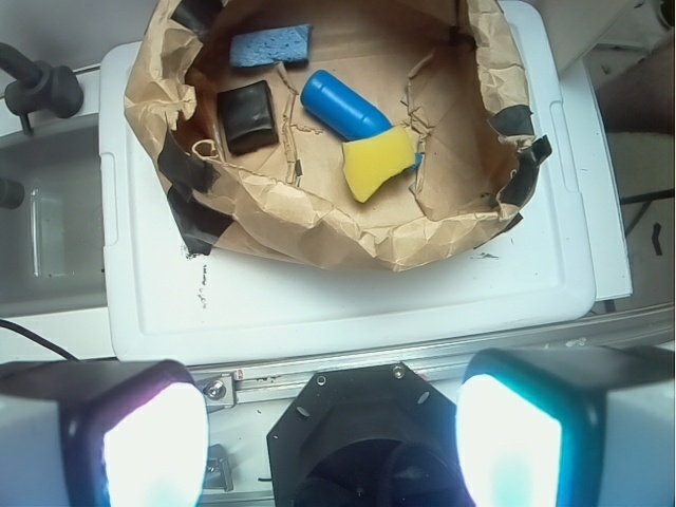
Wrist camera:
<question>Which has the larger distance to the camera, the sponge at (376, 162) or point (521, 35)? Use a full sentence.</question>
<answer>Seen from the camera, of the sponge at (376, 162) and point (521, 35) the further one is point (521, 35).</answer>
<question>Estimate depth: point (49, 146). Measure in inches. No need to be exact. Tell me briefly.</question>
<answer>The z-distance from the camera to point (49, 146) is 11 in.</answer>
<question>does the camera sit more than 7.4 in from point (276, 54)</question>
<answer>yes</answer>
